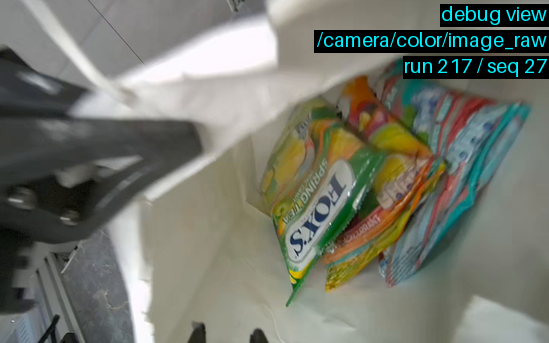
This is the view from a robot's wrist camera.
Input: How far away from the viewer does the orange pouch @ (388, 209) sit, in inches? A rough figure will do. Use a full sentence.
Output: In camera coordinates, the orange pouch @ (388, 209) has a depth of 7 inches.
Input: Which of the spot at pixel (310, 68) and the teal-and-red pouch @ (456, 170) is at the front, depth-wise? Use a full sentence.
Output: From the camera's viewpoint, the closer of the spot at pixel (310, 68) and the teal-and-red pouch @ (456, 170) is the spot at pixel (310, 68).
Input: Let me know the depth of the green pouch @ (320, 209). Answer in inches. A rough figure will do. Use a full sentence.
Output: From the lens, the green pouch @ (320, 209) is about 8 inches away.
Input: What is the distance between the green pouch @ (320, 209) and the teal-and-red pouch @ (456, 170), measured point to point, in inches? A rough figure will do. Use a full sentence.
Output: The segment joining the green pouch @ (320, 209) and the teal-and-red pouch @ (456, 170) has a length of 3 inches.
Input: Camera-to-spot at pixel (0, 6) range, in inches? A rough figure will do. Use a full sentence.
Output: The scene depth at the spot at pixel (0, 6) is 13 inches.
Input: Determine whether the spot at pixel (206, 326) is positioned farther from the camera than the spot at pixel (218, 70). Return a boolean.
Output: True
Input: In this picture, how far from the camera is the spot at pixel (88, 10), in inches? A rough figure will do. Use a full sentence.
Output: From the lens, the spot at pixel (88, 10) is about 17 inches away.
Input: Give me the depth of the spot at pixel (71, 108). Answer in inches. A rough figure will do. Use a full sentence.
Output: From the viewpoint of this photo, the spot at pixel (71, 108) is 3 inches away.
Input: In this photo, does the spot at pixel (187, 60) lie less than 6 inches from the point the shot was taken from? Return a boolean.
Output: True
